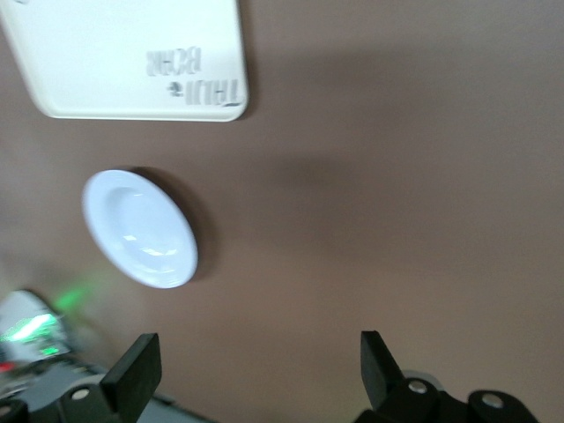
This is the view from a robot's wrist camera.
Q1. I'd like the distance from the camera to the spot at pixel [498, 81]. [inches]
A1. Close to 11.8 in.

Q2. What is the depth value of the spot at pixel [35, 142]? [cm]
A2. About 60.5 cm.

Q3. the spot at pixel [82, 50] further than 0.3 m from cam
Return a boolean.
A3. True

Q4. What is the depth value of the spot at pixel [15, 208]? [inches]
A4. I'd estimate 29.3 in.

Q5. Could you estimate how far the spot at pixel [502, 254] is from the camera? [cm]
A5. Looks like 36.8 cm.

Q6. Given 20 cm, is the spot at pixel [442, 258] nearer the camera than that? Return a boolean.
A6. False

